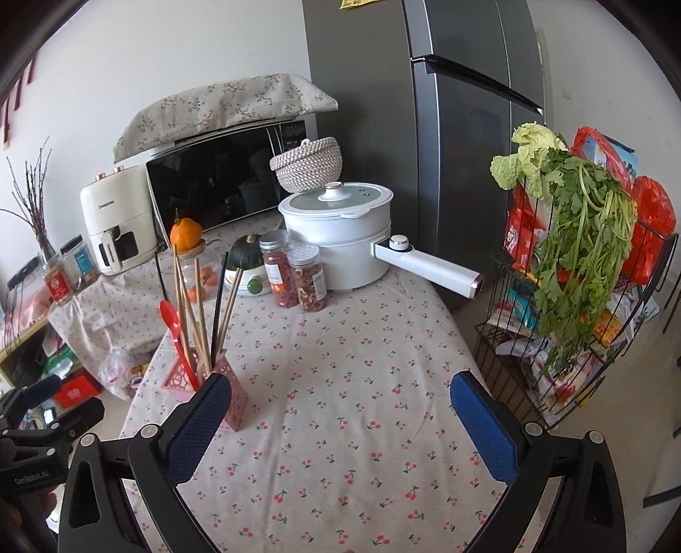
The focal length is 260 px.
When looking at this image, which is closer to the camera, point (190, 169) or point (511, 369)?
point (511, 369)

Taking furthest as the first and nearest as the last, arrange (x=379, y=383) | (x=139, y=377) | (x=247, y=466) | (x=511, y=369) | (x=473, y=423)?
(x=139, y=377) > (x=511, y=369) > (x=379, y=383) > (x=247, y=466) > (x=473, y=423)

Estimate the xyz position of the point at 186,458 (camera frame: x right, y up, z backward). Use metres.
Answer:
(-0.052, -0.053, -0.064)

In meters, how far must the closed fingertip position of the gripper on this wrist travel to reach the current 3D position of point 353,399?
0.241

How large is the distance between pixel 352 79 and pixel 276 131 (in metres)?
0.310

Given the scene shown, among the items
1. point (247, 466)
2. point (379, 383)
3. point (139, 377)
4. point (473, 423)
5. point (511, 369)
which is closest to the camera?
point (473, 423)

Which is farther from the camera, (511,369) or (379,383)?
(511,369)

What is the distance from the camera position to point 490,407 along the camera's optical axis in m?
0.076

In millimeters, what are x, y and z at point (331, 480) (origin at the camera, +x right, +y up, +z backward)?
(-13, -210, -252)

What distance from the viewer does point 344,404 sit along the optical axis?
0.341 m

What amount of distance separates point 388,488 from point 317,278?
354 mm

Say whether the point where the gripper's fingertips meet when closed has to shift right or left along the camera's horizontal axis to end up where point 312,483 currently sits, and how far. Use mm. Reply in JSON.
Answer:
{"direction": "left", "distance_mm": 36}

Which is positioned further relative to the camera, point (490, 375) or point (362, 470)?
point (490, 375)

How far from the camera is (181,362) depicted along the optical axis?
0.987ft

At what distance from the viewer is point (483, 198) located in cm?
68.0

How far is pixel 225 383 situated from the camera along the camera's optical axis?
0.334 feet

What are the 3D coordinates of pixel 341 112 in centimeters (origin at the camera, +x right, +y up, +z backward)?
(-0.3, 62.4, -71.5)

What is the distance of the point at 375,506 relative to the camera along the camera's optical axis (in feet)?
0.719

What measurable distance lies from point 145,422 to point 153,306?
1.477 ft

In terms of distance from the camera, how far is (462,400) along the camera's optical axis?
3.75 inches

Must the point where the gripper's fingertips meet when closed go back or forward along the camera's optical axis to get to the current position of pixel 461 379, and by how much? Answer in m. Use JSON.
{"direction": "back", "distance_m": 0.032}

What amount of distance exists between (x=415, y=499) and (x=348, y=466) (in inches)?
3.57

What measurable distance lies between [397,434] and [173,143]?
74.7cm

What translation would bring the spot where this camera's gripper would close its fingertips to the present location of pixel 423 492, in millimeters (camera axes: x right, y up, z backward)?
(89, -178, -95)

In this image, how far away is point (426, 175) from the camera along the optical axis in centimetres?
57.5

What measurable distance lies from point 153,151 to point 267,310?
0.503m

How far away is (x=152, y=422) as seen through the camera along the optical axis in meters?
0.321
